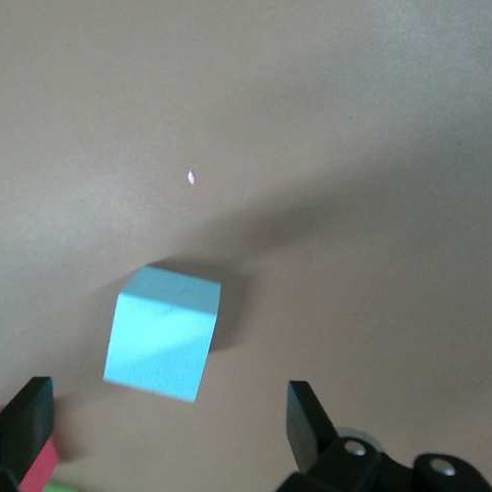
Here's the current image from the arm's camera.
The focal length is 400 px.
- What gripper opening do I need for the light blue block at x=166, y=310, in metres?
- 0.06 m
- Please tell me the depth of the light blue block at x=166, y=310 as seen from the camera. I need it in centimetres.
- 23 cm
